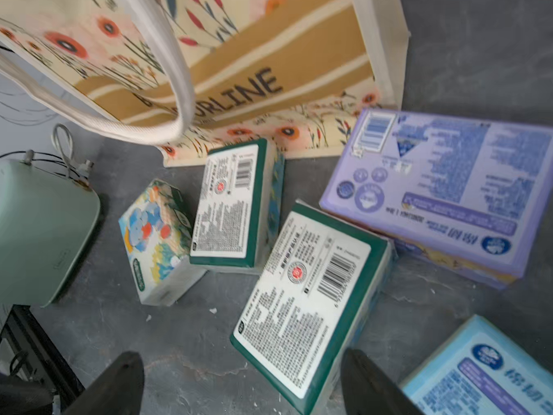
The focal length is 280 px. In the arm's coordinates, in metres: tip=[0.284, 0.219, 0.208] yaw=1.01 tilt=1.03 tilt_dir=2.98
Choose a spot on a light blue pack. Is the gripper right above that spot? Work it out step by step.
Light blue pack: at (499, 405)
Spot straight below the gripper: (362, 357)
Gap right in the image: about 0.080 m
Gap up in the image: about -0.020 m
Image right, in the arm's axes = (cos(yaw), sin(yaw)) = (cos(1.01), sin(1.01)) = (0.532, 0.847)
Image up, in the arm's axes = (-sin(yaw), cos(yaw)) = (-0.847, 0.532)
Move = gap right * image right + gap up * image up = 0.080 * (0.532, 0.847) + (-0.020) * (-0.847, 0.532) = (0.059, 0.057) m
New position = tip + move = (0.284, 0.219) + (0.059, 0.057) = (0.343, 0.276) m
Length of the move = sqrt(0.059^2 + 0.057^2) = 0.082 m
Lined up (within 0.02 m)? 0.082 >= 0.02, so no
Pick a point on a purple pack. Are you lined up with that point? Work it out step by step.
Purple pack: at (447, 182)
Spot straight below the gripper: (362, 357)
Gap right in the image: about 0.089 m
Gap up in the image: about 0.106 m
Image right, in the arm's axes = (cos(yaw), sin(yaw)) = (cos(1.01), sin(1.01)) = (0.532, 0.847)
Image up, in the arm's axes = (-sin(yaw), cos(yaw)) = (-0.847, 0.532)
Move = gap right * image right + gap up * image up = 0.089 * (0.532, 0.847) + 0.106 * (-0.847, 0.532) = (-0.042, 0.132) m
New position = tip + move = (0.284, 0.219) + (-0.042, 0.132) = (0.242, 0.351) m
Length of the move = sqrt((-0.042)^2 + 0.132^2) = 0.139 m
Lined up (within 0.02 m)? 0.139 >= 0.02, so no
